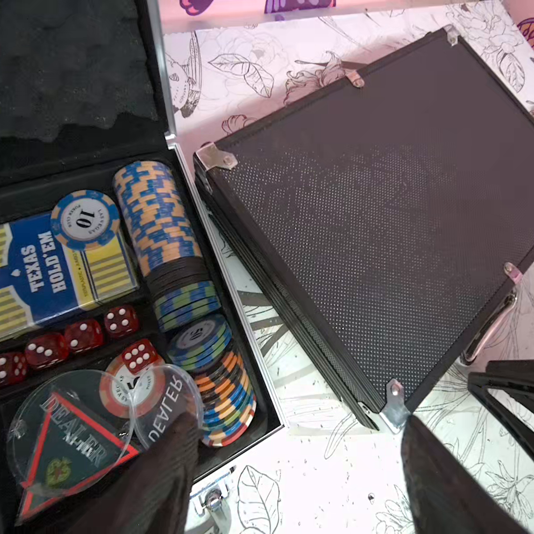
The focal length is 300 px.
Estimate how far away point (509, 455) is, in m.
0.250
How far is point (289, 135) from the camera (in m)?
0.213
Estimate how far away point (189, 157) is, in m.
0.253
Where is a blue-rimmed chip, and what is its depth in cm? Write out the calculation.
Location: (84, 216)
Endpoints: (85, 189), (85, 250)
Apparent span = 250 − 189 = 61 px
Actual span ≈ 3.8 cm
Distance = focal length × actual span ÷ apparent span = 300 × 3.8 ÷ 61 = 18.7 cm
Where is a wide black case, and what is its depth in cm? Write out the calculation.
Location: (399, 184)
Endpoints: (321, 89), (485, 322)
Apparent span = √((485 − 321)² + (322 − 89)²) = 285 px
Actual span ≈ 20.0 cm
Distance = focal length × actual span ÷ apparent span = 300 × 20.0 ÷ 285 = 21.1 cm
